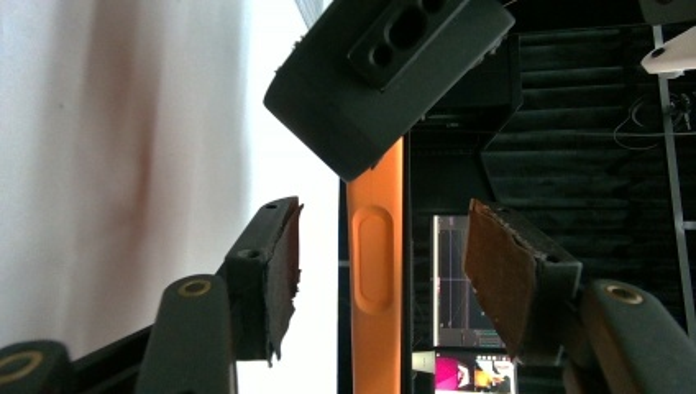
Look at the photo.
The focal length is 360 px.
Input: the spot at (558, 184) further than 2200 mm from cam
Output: no
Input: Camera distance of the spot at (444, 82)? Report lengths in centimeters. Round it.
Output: 8 cm
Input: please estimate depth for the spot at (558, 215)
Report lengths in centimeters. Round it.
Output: 174 cm
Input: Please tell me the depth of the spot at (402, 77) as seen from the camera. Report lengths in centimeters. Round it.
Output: 8 cm
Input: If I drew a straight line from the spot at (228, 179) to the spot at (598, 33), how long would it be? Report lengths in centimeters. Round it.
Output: 225 cm
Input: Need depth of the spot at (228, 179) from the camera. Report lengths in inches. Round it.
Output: 7 in
